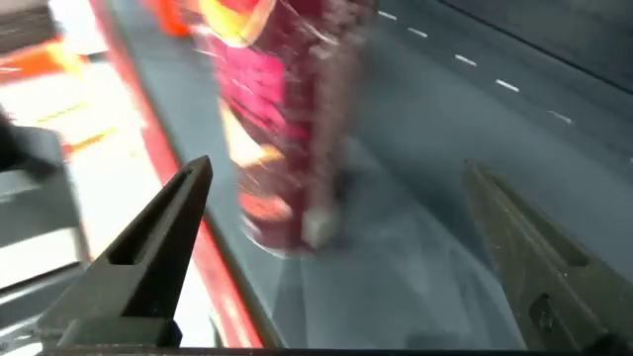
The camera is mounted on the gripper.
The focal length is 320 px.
Give me the depth of pixel (138, 284).
approx. 70 millimeters
Distance of pixel (322, 105) from the lens?
approx. 142 millimeters
how far past pixel (601, 206) is pixel (212, 92), depth-wise
approx. 81 millimeters
How far away does pixel (450, 220) sit from the point where this was shot?
approx. 234 millimeters
Which is closer to where the photo was taken from, pixel (376, 41) or pixel (269, 159)?
pixel (269, 159)
